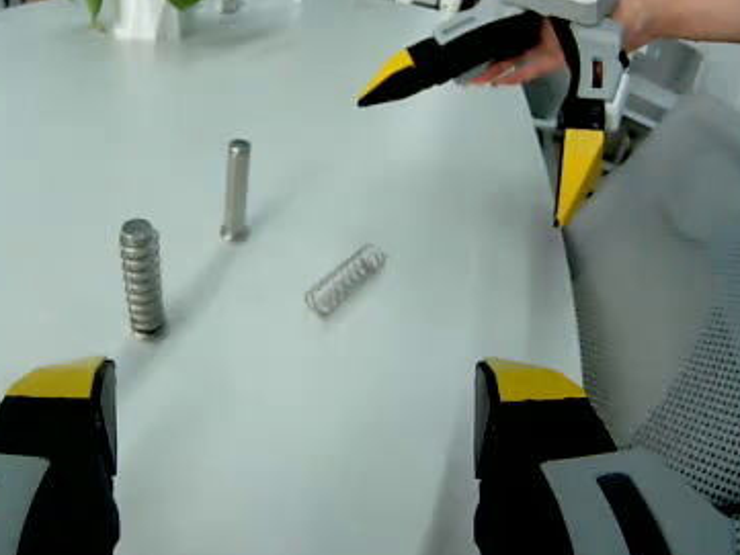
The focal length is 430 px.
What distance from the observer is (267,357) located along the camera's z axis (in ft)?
0.605

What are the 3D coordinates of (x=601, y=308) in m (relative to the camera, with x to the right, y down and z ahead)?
(0.152, 0.028, 0.257)

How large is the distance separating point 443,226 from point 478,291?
0.204ft

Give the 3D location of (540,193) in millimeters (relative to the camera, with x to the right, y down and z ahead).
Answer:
(154, -67, 363)

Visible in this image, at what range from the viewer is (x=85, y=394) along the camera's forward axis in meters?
0.084

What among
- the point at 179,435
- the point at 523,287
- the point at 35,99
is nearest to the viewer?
the point at 179,435

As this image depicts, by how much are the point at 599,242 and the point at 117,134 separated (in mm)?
382

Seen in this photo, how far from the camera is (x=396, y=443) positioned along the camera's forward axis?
16.8 cm

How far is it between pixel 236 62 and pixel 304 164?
0.274m

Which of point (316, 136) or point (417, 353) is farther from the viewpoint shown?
point (316, 136)

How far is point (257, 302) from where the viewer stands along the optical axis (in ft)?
0.677

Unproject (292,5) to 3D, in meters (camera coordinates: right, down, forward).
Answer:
(-0.181, -0.692, 0.940)

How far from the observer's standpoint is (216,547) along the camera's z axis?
0.390 feet

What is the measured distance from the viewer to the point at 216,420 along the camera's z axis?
6.10 inches

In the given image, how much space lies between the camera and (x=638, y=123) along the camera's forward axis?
6.039ft

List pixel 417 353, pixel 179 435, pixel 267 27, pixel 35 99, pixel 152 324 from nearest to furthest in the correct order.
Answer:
pixel 179 435 → pixel 152 324 → pixel 417 353 → pixel 35 99 → pixel 267 27

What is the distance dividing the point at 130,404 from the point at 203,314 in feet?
0.191

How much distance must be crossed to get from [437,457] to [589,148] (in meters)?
0.152

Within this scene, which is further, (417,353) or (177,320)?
(417,353)

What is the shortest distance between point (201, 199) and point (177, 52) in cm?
36.4

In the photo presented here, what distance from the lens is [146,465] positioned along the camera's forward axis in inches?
5.21

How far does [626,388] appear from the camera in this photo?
0.693 ft

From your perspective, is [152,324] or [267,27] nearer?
[152,324]
